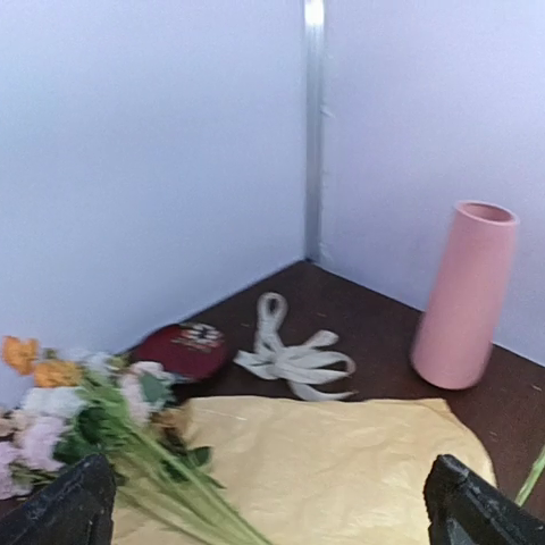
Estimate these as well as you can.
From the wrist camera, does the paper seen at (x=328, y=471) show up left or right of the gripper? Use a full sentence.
Relative to the gripper, the paper seen at (x=328, y=471) is on the right.
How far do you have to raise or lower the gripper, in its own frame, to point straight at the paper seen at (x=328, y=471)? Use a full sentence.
The gripper's vertical error to the paper seen at (x=328, y=471), expressed in its own frame, is 29.6 centimeters down.
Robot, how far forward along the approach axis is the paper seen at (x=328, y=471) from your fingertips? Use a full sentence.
Ignoring sideways offset, the paper seen at (x=328, y=471) is ahead of the fingertips along the approach axis by 23.0 centimeters.
